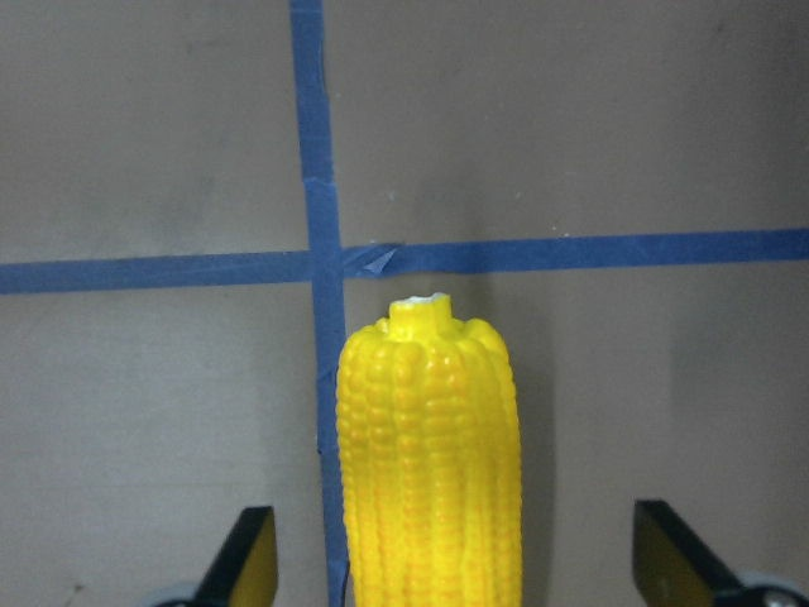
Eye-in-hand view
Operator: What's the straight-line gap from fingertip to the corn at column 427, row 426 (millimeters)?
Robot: 31
